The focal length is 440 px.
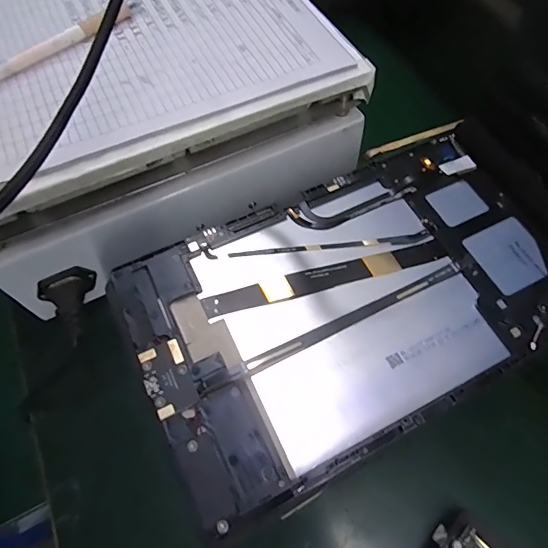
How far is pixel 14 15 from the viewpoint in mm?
336

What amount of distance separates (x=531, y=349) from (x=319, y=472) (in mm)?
125

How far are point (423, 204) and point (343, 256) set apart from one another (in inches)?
2.56

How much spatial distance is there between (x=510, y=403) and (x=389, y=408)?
17.8 centimetres

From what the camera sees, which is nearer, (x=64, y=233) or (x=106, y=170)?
(x=106, y=170)

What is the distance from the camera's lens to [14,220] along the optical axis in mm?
277

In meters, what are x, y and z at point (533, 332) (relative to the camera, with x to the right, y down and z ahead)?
(0.138, 0.031, 0.225)

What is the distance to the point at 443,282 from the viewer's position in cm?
24.3

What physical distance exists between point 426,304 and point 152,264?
15.7 cm

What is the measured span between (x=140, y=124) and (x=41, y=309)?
0.574ft

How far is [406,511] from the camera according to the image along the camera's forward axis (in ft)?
1.018

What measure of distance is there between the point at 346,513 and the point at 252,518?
151 mm

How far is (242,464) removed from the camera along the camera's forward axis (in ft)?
0.657

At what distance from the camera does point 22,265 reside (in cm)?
30.8

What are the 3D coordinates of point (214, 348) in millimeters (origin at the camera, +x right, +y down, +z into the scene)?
(-31, 39, 229)

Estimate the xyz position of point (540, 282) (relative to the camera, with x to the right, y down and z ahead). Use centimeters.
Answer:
(15.2, 0.5, 24.1)

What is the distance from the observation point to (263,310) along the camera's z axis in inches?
9.39

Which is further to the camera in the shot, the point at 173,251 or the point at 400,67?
the point at 400,67

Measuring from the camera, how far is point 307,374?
22.2 centimetres

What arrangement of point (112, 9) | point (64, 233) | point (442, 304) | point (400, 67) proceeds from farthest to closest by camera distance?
point (400, 67) → point (64, 233) → point (442, 304) → point (112, 9)

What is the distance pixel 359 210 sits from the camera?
270 millimetres

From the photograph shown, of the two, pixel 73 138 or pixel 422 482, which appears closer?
pixel 73 138

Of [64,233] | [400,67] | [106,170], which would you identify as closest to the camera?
[106,170]
